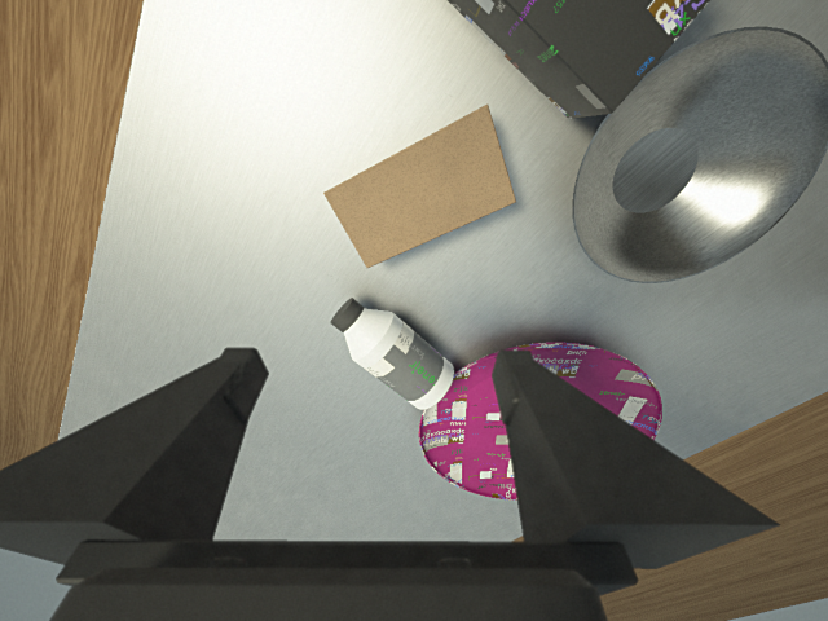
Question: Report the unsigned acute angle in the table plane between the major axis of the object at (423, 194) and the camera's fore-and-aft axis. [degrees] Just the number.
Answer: 61

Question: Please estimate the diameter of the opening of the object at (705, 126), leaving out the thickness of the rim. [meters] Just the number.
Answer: 0.144

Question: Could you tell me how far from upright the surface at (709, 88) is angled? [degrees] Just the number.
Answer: 54

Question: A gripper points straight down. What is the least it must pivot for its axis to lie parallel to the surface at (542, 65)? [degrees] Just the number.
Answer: 0

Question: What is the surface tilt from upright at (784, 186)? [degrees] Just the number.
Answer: 37

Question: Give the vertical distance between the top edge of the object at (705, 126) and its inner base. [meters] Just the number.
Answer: 0.038

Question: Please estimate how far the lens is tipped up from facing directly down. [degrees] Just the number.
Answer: 30

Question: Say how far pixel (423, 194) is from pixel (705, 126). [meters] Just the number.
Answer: 0.198

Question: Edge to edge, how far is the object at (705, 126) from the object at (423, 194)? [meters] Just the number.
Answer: 0.036

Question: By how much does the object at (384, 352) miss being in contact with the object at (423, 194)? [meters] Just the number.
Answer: 0.034

